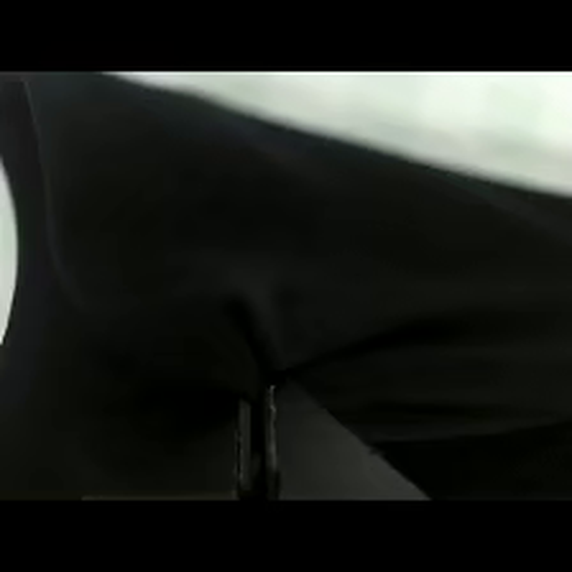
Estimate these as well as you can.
Give the depth of the point at x=427, y=128 relative to the camera.
(1) 30.2 cm
(2) 62.1 cm
(1)
Looking at this photo, what's the depth of the point at x=473, y=144?
(1) 14.9 cm
(2) 31.0 cm
(2)
Need depth of the point at x=563, y=144 from the camera.
(1) 66.4 cm
(2) 33.5 cm
(2)
how far away is the point at x=486, y=159 from the point at x=427, y=128
(1) 3.8 cm
(2) 2.5 cm
(1)
